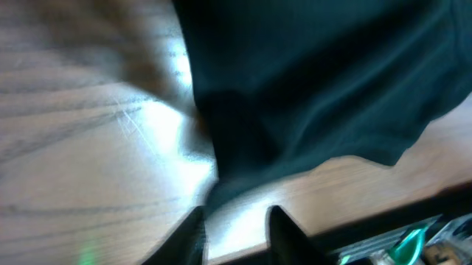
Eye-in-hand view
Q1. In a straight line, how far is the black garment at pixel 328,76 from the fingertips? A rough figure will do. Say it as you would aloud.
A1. Eighty millimetres.

